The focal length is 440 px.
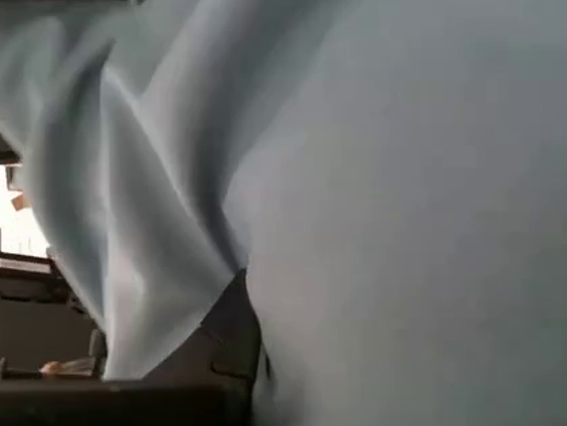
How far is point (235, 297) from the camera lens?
3.38 inches

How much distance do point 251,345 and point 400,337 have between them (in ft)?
0.07

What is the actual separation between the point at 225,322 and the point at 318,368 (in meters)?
0.02

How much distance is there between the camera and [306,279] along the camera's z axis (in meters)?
0.08

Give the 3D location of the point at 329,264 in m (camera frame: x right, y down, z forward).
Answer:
(0.007, 0.009, 0.074)

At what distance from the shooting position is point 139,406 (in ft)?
0.11

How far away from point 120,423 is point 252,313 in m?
0.05

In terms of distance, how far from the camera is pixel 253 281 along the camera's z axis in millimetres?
84

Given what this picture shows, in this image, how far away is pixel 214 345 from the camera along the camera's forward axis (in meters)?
0.07

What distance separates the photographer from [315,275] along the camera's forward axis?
7.5 cm

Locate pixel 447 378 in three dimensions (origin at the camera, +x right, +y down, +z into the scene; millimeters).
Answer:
(22, 22, 60)

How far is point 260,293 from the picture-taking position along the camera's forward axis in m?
0.08

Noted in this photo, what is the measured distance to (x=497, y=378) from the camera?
5.9cm

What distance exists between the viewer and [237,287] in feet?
0.30

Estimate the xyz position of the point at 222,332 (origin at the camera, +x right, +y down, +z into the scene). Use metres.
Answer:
(-0.010, 0.020, 0.071)
